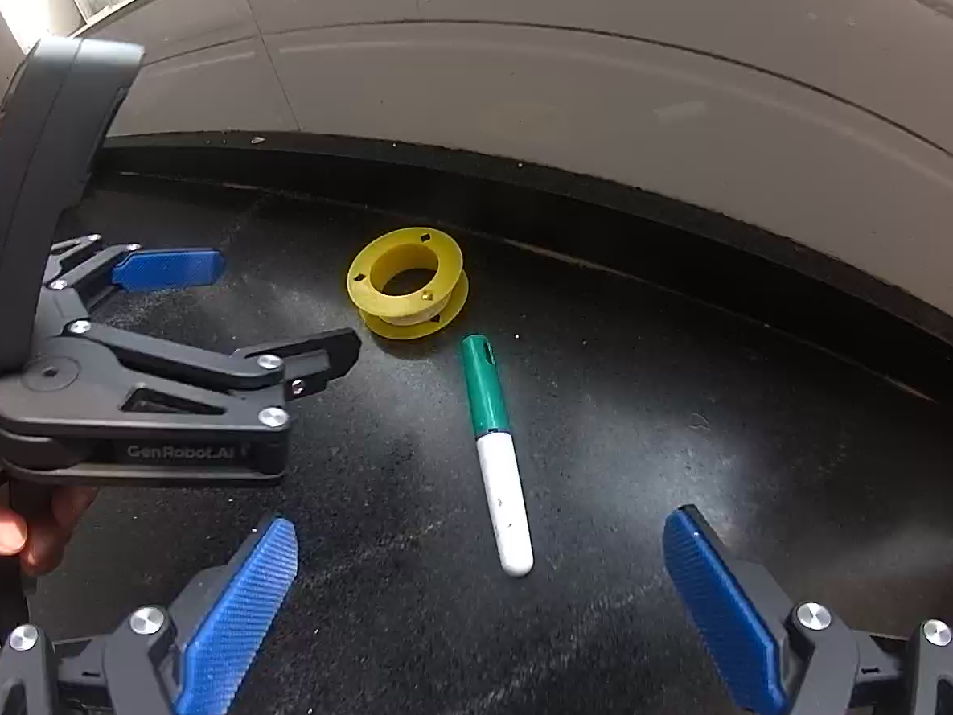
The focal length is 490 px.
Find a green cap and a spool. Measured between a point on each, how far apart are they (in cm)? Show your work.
Green cap: at (489, 417), depth ≈ 19.1 cm
Spool: at (408, 316), depth ≈ 21.5 cm
Gap in the image plane ≈ 5.5 cm
Depth gap = 21.5 - 19.1 = 2.4 cm
Distance = √(gap in the image plane² + depth gap²) = √(5.5² + 2.4²) = 6.0 cm
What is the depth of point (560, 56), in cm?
16.5
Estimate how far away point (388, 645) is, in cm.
16.4
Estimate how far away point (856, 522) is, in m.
0.16
